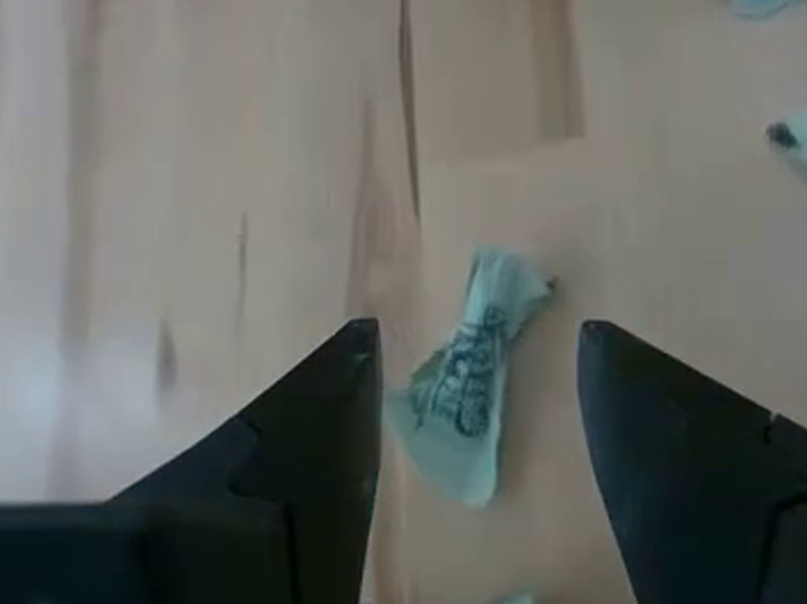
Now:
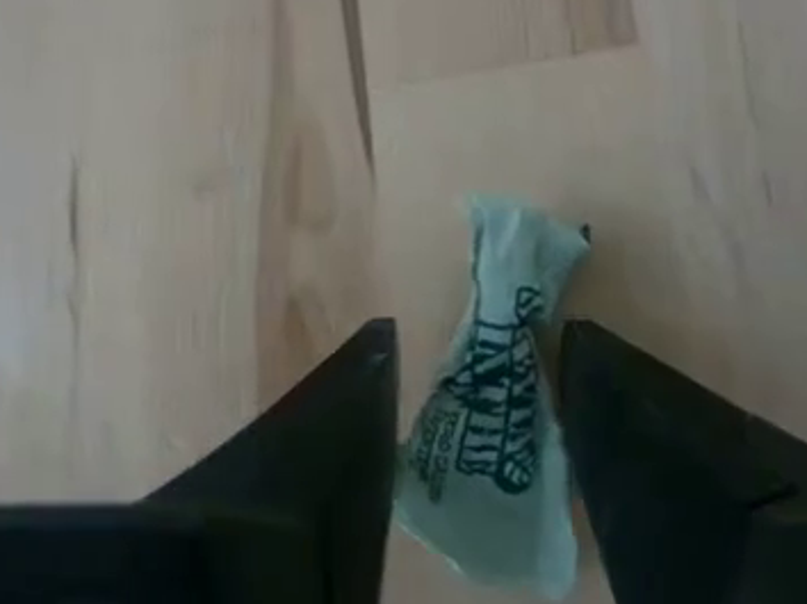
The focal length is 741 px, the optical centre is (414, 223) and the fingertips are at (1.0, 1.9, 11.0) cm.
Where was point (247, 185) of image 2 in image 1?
[344, 231]
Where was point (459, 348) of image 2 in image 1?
[453, 335]
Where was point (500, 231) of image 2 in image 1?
[490, 264]
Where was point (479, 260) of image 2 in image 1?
[472, 283]
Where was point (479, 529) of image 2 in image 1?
[439, 453]
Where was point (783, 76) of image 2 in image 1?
[676, 155]
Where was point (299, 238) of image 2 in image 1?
[374, 264]
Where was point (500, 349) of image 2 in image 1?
[469, 341]
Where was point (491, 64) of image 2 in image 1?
[496, 151]
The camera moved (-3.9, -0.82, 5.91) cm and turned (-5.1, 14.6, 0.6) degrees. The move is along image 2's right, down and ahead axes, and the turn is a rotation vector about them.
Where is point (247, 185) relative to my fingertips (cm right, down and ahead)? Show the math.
Match in image 1: (344, 231)
Lens distortion: small
Corrected for the turn = (344, 231) rotated by (5.1, -14.6, -0.6) degrees = (143, 165)
Parallax in x = 143 - 247 = -104 px
Pixels from centre = 143 - 414 = -271 px
Depth = (focal length * move right - pixels from centre * move ahead) / parallax = (741 * (-3.9) - (-271) * 5.91) / (-104) = (-2889.9 - (-1601.61)) / (-104) = -1288.29 / (-104) = 12.4 cm
Right of the camera = (x - centre x) * depth / focal length = (247 - 414) * 12.4 / 741 = -2.8 cm
Down from the camera = (y - centre y) * depth / focal length = (185 - 223) * 12.4 / 741 = -0.6 cm
Offset = (right, down, depth) - fingertips = (-2.8, -0.6, 12.4) - (1.0, 1.9, 11.0) = (-3.8, -2.5, 1.4) cm
Between the fingers? no
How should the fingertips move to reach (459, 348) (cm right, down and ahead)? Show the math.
Match in image 1: (453, 335)
Lens distortion: small
Corrected for the turn = (453, 335) rotated by (5.1, -14.6, -0.6) degrees = (263, 270)
Parallax in x = 263 - 459 = -196 px
Pixels from centre = 263 - 414 = -151 px
Depth = (focal length * move right - pixels from centre * move ahead) / parallax = (741 * (-3.9) - (-151) * 5.91) / (-196) = (-2889.9 - (-892.41)) / (-196) = -1997.49 / (-196) = 10.2 cm
Right of the camera = (x - centre x) * depth / focal length = (459 - 414) * 10.2 / 741 = 0.6 cm
Down from the camera = (y - centre y) * depth / focal length = (348 - 223) * 10.2 / 741 = 1.7 cm
Offset = (right, down, depth) - fingertips = (0.6, 1.7, 10.2) - (1.0, 1.9, 11.0) = (-0.4, -0.2, -0.8) cm
Between the fingers? yes
